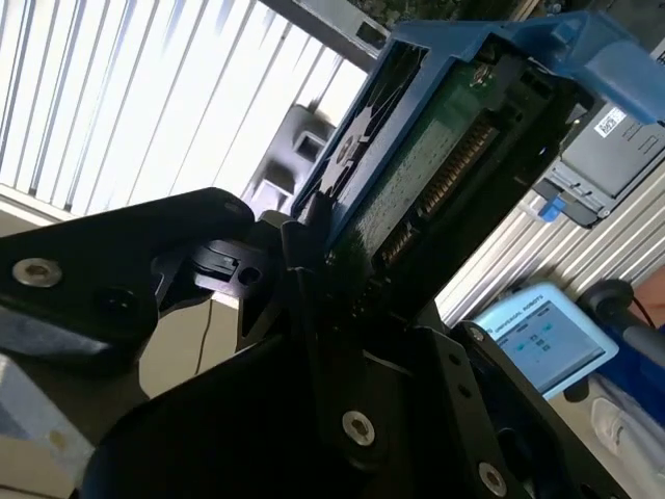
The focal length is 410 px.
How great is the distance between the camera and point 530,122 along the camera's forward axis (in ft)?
0.283

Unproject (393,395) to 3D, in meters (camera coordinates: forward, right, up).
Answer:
(0.088, 0.013, -0.032)

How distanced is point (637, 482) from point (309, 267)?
1223 millimetres

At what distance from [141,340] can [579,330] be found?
0.659 m

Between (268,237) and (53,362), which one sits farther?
(268,237)

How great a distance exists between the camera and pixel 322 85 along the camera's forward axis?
0.438 metres

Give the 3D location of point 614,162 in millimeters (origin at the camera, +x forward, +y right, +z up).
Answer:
(319, 223, 66)

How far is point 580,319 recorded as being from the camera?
57.6 centimetres

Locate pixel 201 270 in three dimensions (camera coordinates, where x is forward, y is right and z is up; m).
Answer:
(0.106, -0.033, -0.006)

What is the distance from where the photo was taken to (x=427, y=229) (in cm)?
9.8

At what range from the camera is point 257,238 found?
11.6cm

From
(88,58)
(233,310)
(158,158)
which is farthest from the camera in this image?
(233,310)

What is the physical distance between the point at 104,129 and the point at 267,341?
0.465 m

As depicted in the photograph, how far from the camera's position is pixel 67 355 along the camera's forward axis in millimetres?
64

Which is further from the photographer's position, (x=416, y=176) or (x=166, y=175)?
(x=166, y=175)

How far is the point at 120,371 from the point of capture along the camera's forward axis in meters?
0.067

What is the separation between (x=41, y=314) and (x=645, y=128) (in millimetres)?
388

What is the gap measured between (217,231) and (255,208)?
402mm

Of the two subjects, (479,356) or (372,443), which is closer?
(372,443)

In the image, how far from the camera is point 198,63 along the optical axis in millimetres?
423

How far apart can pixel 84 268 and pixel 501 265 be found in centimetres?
56.1

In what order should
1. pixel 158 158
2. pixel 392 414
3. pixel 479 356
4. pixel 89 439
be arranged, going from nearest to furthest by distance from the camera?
1. pixel 89 439
2. pixel 392 414
3. pixel 479 356
4. pixel 158 158

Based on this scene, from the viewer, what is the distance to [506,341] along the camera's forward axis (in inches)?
23.14
